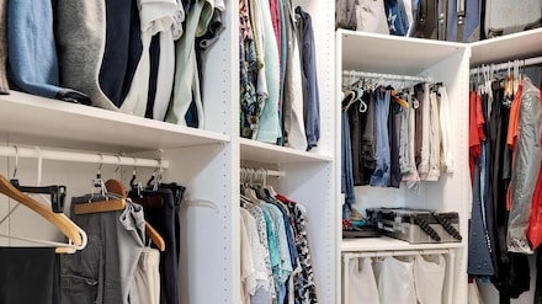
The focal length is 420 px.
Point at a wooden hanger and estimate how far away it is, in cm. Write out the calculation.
Pixel: (117, 207)
Opposite edges: (79, 203), (164, 240)
Apparent size = √((164 - 79)² + (240 - 203)²) = 93 px
Physical size ≈ 25.8 cm
Distance = focal length × physical size / apparent size = 420 × 25.8 / 93 = 116.5 cm
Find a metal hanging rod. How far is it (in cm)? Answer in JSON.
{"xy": [521, 62], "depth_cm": 214.5}
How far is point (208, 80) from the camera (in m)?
1.265
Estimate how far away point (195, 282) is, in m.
1.322
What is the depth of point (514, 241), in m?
1.991
